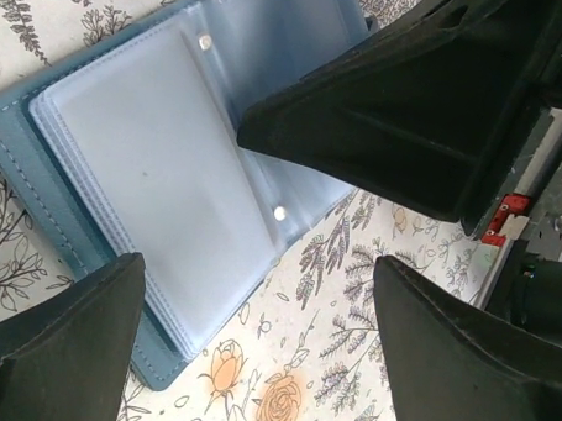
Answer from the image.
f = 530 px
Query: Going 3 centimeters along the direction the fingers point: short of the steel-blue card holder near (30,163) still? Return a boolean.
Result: False
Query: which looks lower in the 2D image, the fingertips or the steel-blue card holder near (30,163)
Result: The fingertips.
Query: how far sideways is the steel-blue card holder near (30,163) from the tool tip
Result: 5.9 centimeters left.
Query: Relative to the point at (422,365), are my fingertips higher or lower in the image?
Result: Higher.
